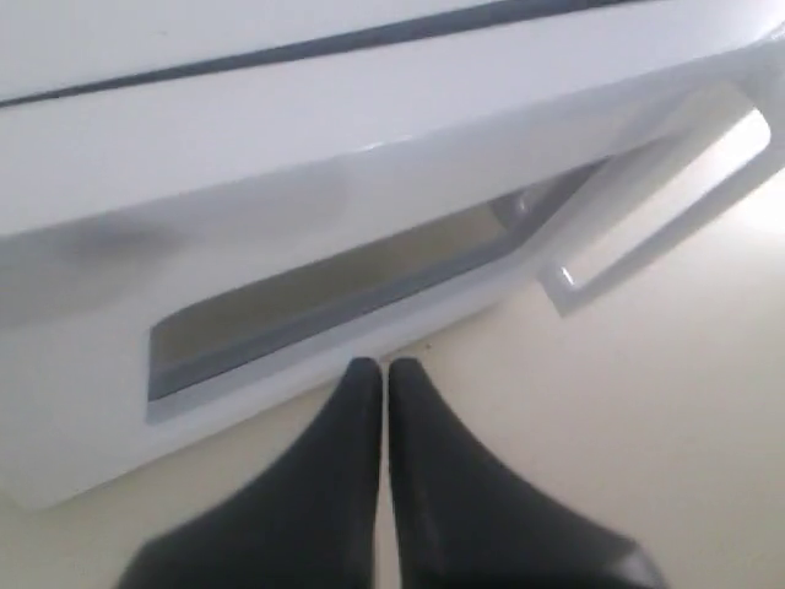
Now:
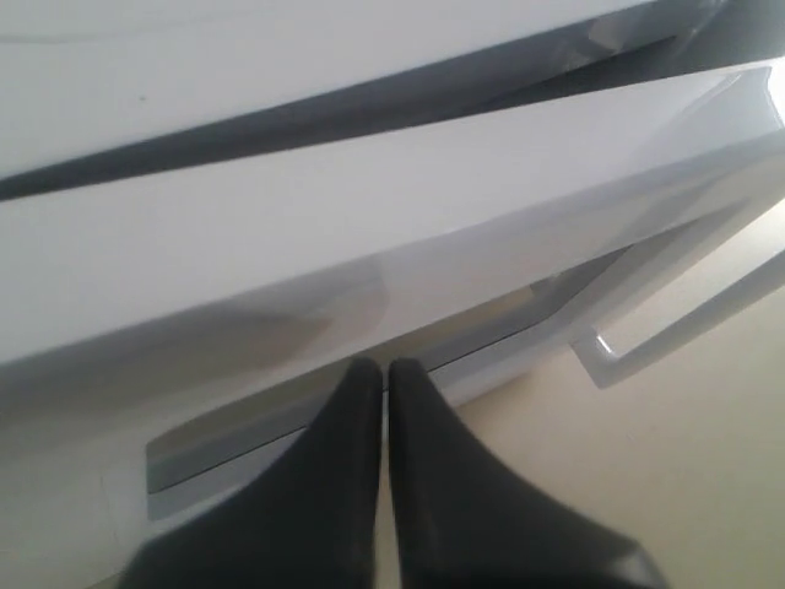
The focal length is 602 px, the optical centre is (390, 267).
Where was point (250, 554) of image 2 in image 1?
on the gripper
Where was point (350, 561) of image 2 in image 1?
on the gripper
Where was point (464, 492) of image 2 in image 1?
on the gripper
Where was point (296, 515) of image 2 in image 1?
on the gripper
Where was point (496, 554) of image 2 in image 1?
on the gripper
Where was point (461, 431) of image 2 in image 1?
on the gripper
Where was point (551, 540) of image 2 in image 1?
on the gripper
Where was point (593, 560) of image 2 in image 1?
on the gripper
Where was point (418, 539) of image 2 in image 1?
on the gripper
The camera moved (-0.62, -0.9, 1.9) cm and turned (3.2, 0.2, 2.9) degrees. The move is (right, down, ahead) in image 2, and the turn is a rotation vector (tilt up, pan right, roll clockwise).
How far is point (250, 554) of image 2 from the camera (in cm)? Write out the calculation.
Same point in image 1: it moves with the camera, so can't triangulate
Depth by eye ≈ 5.3 cm
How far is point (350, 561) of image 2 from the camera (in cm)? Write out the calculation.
Same point in image 1: it moves with the camera, so can't triangulate
Depth by eye ≈ 5.2 cm
